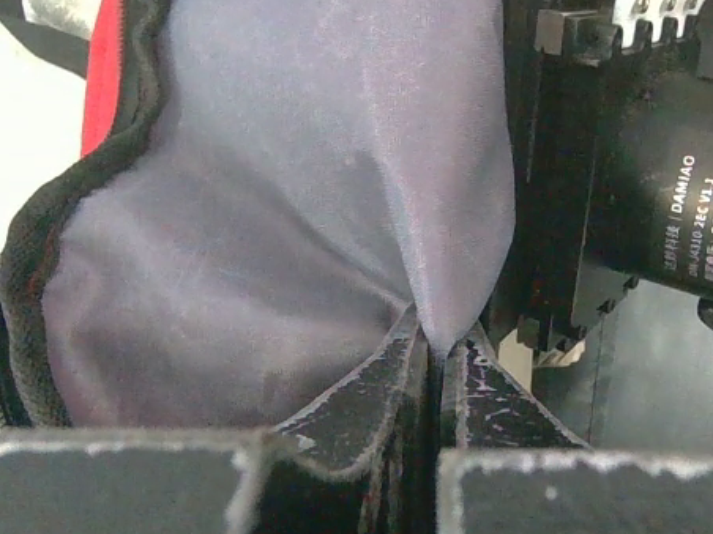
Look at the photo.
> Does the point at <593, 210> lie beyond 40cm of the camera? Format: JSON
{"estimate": false}
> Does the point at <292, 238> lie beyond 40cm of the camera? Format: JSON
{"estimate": false}
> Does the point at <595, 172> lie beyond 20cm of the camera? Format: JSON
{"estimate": false}
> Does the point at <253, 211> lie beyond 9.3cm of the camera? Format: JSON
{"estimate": true}
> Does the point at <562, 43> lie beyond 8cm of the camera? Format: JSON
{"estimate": true}
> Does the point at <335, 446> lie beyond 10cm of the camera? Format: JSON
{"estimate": false}
